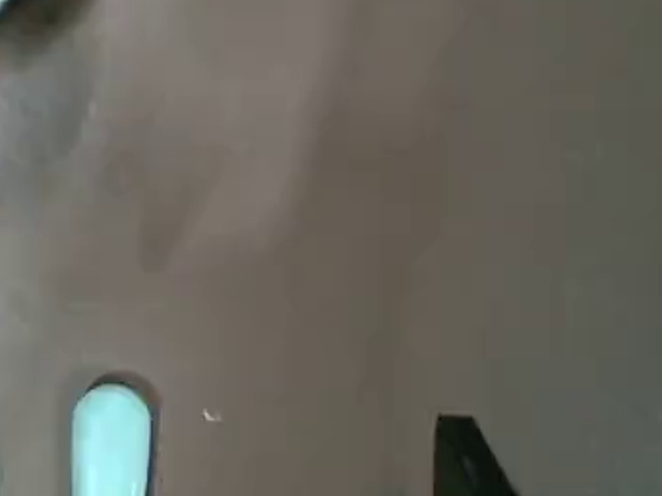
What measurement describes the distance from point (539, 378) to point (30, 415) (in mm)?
155

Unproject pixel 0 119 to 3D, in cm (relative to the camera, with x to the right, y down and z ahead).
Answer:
(-9.2, -3.6, 20.0)

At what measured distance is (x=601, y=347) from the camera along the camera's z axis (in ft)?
0.787

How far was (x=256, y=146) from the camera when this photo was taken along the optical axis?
0.211m

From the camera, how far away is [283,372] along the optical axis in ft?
0.754

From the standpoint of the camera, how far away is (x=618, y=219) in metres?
0.230

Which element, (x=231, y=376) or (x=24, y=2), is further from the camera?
(x=231, y=376)

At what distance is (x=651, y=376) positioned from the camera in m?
0.245

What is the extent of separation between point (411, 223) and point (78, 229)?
9.6 centimetres

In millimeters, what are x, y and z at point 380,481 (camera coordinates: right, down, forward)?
(15, 72, 243)

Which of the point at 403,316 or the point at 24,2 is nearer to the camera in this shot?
the point at 24,2

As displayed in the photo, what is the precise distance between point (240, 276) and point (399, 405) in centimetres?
6.4

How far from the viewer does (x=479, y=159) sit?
0.220 meters

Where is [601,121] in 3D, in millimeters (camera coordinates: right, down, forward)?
(77, -37, 222)

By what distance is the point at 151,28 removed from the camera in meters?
0.199

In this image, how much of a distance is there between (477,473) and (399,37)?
0.128m

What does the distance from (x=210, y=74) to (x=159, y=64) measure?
0.56 inches

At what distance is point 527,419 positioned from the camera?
243 millimetres

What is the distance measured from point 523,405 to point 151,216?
12.7cm

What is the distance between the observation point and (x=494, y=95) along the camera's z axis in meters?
0.216

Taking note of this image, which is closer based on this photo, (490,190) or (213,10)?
(213,10)
